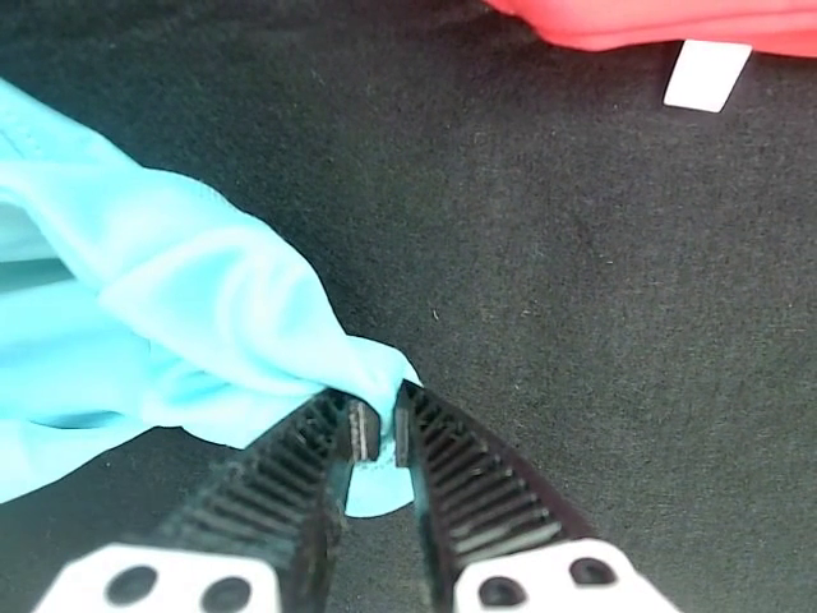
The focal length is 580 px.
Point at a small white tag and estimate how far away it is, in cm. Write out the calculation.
Location: (707, 67)
Edges: (677, 64), (733, 84)
Span in the image = sqrt((733 - 677)^2 + (84 - 64)^2) = 59 px
Actual span: about 1.6 cm
Distance from the camera = focal length * actual span / span in the image = 580 * 1.6 / 59 = 15.7 cm
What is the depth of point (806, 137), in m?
0.15
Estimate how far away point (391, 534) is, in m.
0.21
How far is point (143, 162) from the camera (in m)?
0.16
